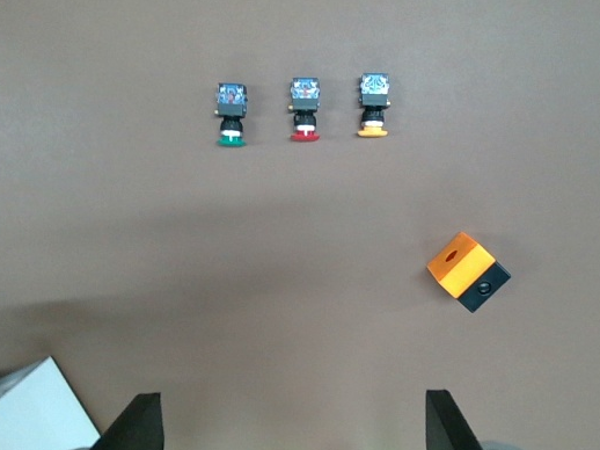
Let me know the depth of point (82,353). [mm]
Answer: Approximately 696 millimeters
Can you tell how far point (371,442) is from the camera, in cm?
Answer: Approximately 71.0 centimeters
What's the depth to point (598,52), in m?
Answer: Approximately 0.568 meters
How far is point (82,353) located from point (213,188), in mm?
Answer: Approximately 332 millimeters
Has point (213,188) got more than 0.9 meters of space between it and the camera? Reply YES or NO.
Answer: NO
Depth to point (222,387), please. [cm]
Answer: Approximately 70.0 centimeters
